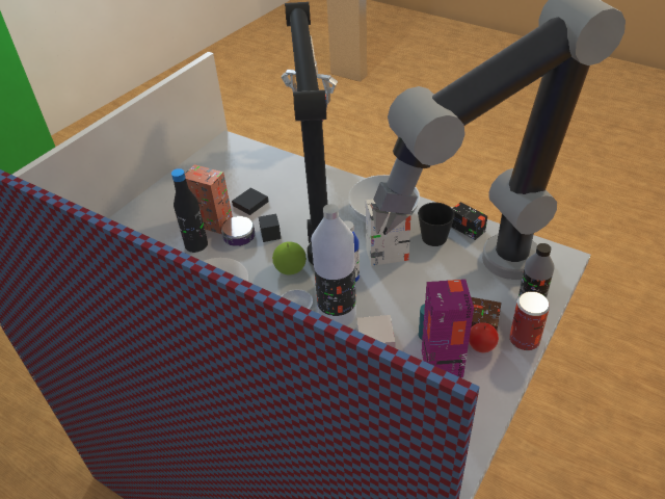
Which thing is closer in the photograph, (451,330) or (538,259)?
(451,330)

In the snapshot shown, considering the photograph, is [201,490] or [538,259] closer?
[538,259]

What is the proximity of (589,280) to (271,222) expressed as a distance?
162.2cm

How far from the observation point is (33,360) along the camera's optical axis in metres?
1.653

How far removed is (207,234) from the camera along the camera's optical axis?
1.716 meters

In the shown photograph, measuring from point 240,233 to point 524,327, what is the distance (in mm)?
740

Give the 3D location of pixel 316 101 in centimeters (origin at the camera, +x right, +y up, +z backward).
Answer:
(-3.1, 28.6, -124.7)

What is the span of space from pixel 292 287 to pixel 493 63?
27.30 inches

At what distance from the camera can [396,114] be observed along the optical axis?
1.222 metres

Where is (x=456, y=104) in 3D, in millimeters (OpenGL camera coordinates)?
(228, 266, -1183)

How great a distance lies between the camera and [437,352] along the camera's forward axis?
4.207 ft

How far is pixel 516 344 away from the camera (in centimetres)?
138.3

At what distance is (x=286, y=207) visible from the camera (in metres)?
1.783

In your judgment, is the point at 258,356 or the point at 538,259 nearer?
the point at 258,356

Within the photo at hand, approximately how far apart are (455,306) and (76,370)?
891mm

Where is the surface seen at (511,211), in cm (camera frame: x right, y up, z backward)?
(39.5, 8.4, -141.8)

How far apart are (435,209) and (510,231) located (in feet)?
0.756

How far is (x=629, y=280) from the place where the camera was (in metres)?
2.684

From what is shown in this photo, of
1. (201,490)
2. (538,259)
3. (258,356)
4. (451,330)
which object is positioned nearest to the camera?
(258,356)

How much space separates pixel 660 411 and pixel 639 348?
27.3 cm

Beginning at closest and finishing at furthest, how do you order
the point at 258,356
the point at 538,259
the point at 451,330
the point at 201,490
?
the point at 258,356 → the point at 451,330 → the point at 538,259 → the point at 201,490

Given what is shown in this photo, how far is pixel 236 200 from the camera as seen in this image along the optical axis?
5.854ft

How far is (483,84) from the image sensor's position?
1.178 metres
